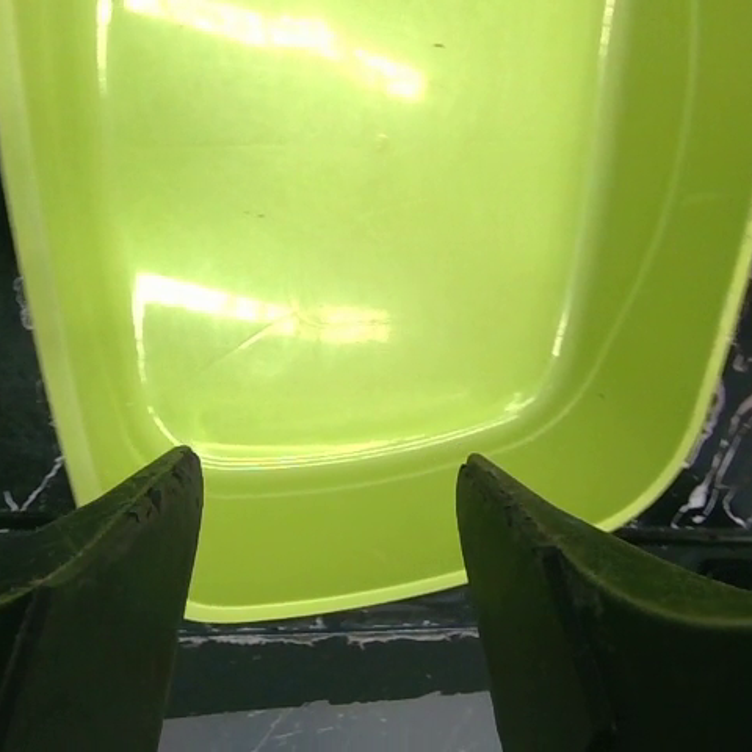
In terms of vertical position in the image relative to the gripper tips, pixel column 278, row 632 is further down.
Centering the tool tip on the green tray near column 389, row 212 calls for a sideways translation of 26 millimetres to the right.
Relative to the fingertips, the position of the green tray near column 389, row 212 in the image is higher.
